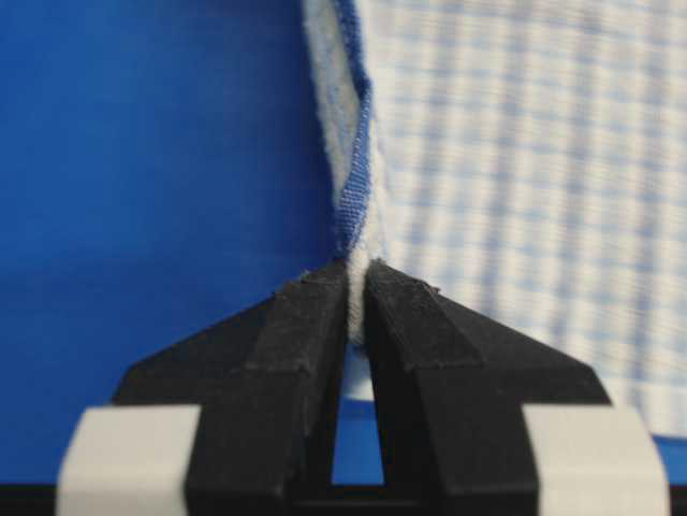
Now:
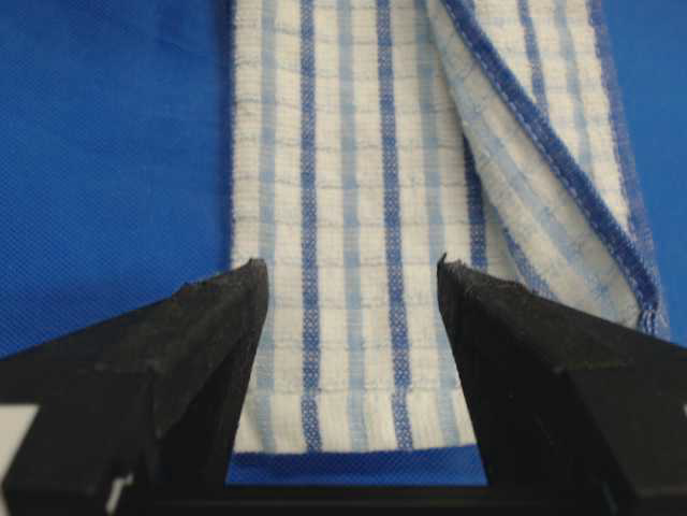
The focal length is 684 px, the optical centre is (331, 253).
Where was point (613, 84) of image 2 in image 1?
out of view
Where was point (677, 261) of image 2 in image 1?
out of view
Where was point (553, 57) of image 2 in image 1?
out of view
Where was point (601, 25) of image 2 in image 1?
out of view
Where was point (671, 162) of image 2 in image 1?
out of view
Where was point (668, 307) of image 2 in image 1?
out of view
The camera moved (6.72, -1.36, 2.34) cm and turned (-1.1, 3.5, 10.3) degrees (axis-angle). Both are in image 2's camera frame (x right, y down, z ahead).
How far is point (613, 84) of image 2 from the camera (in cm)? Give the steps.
Match in image 1: out of view, so can't triangulate
Estimated depth ≈ 24.8 cm
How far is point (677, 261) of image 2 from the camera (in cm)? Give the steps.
Match in image 1: out of view, so can't triangulate
Estimated depth ≈ 23.5 cm
